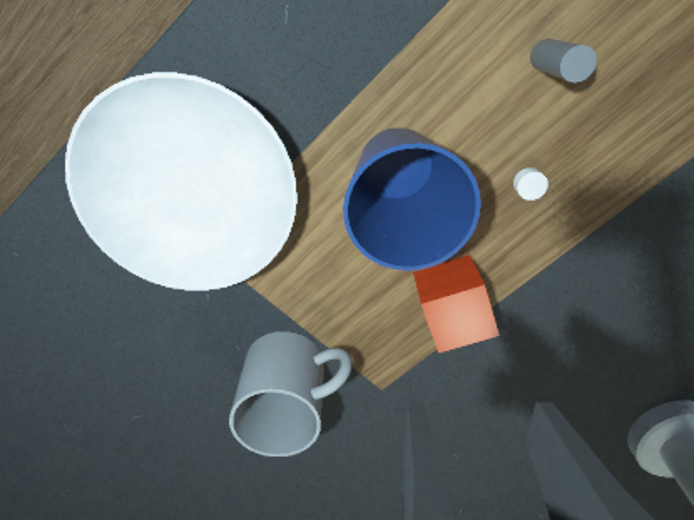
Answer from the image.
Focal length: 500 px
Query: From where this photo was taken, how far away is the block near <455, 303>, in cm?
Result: 40.0 cm.
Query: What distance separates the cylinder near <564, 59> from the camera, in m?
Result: 0.310 m.
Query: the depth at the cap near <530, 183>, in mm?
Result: 395 mm.
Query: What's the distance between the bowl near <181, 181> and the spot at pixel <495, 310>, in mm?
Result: 301 mm.
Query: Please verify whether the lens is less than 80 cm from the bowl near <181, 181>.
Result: Yep.
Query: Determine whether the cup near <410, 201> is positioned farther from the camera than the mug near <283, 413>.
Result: Nope.
